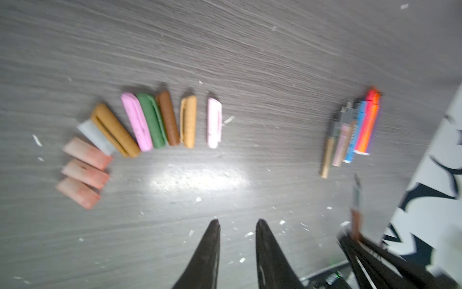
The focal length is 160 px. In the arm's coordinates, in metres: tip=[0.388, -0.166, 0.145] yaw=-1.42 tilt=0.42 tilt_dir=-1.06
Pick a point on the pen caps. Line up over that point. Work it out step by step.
Pen caps: pixel (152, 120)
Spot straight below the gripper: (196, 147)
Gap right in the image ≈ -0.045 m
Gap up in the image ≈ 0.041 m
Image right, in the arm's axes = (cos(yaw), sin(yaw)) = (cos(-1.42), sin(-1.42)) = (0.150, -0.989)
Image up, in the arm's axes = (-sin(yaw), cos(yaw)) = (0.989, 0.150)
Move = gap right × image right + gap up × image up = -0.045 × (0.150, -0.989) + 0.041 × (0.989, 0.150) = (0.034, 0.051) m
Goal = tip + move = (0.388, -0.166) + (0.034, 0.051) = (0.422, -0.115) m
Distance to move = √(0.034² + 0.051²) = 0.061 m
Already lined up (within 0.02 m)? 0.061 ≥ 0.02, so no
